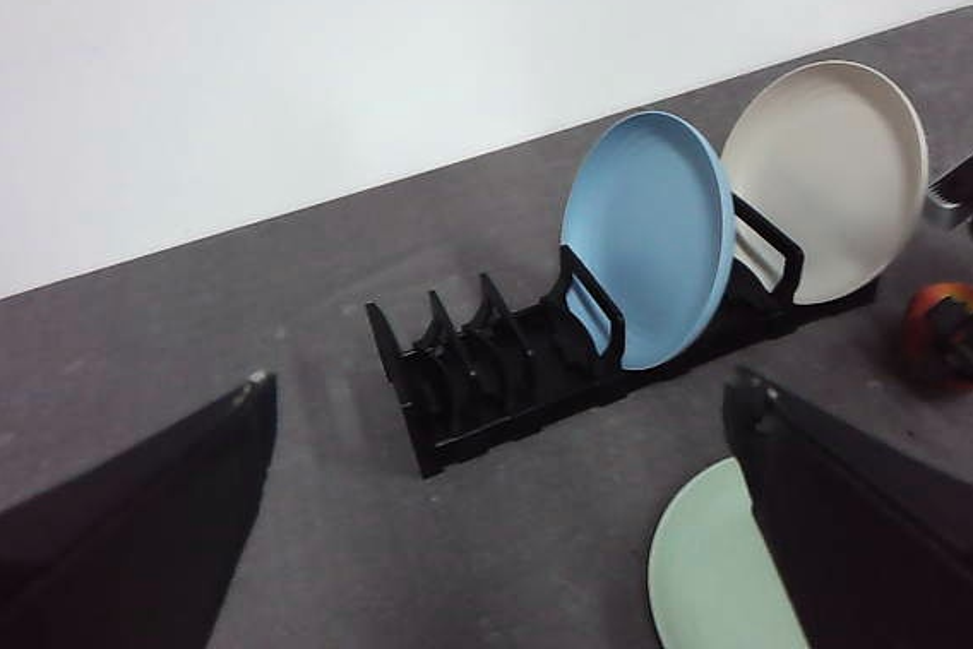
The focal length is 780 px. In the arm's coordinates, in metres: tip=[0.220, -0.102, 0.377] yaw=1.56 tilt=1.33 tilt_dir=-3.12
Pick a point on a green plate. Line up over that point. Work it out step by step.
Green plate: pixel (713, 565)
Going straight down, the gripper lands: below the picture
Offset right in the picture: about 0.091 m
Offset up in the picture: about 0.196 m
Picture right, in the arm's axes = (cos(yaw), sin(yaw)) = (cos(1.56), sin(1.56)) = (0.011, 1.000)
Picture up, in the arm's axes = (-sin(yaw), cos(yaw)) = (-1.000, 0.011)
Move = offset right * picture right + offset up * picture up = 0.091 * (0.011, 1.000) + 0.196 * (-1.000, 0.011) = (-0.195, 0.093) m
Goal = tip + move = (0.220, -0.102) + (-0.195, 0.093) = (0.025, -0.009) m
Distance to move = sqrt((-0.195)^2 + 0.093^2) = 0.216 m
Lined up before the move (within 0.02 m)? 0.216 >= 0.02, so no
